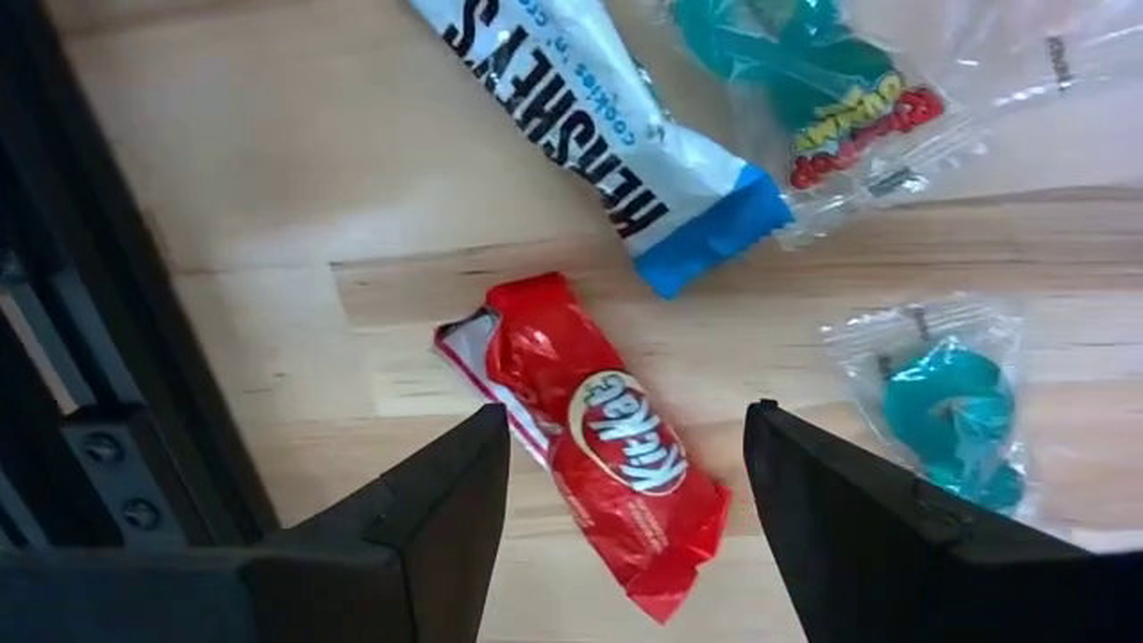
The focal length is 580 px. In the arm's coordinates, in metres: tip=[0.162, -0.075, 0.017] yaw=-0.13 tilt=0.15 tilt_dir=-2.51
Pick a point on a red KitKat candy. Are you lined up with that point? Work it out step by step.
Red KitKat candy: pixel (599, 445)
Spot straight below the gripper: (631, 381)
Error right in the image ≈ -0.006 m
Error up in the image ≈ -0.013 m
Image right, in the arm's axes = (cos(yaw), sin(yaw)) = (cos(-0.13), sin(-0.13)) = (0.992, -0.130)
Image up, in the arm's axes = (-sin(yaw), cos(yaw)) = (0.130, 0.992)
Move = error right × image right + error up × image up = -0.006 × (0.992, -0.130) + (-0.013) × (0.130, 0.992) = (-0.008, -0.012) m
Goal = tip + move = (0.162, -0.075) + (-0.008, -0.012) = (0.154, -0.087) m
Distance to move = √((-0.008)² + (-0.012)²) = 0.014 m
Lined up (within 0.02 m)? 0.014 < 0.02, so yes
